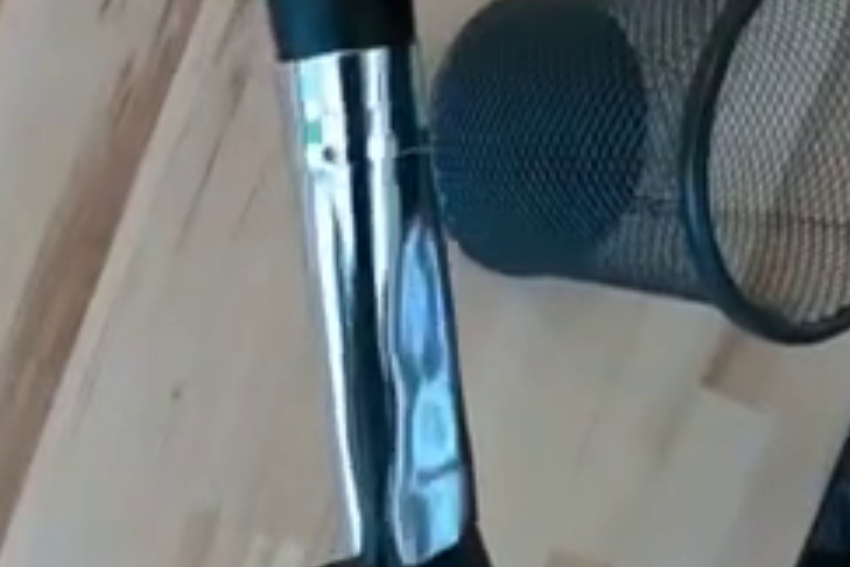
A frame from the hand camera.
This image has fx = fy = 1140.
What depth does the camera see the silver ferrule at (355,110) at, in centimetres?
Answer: approx. 8.9 centimetres
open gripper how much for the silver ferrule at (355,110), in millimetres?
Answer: approx. 11 millimetres
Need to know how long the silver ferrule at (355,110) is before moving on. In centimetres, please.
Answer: approx. 4.2 centimetres
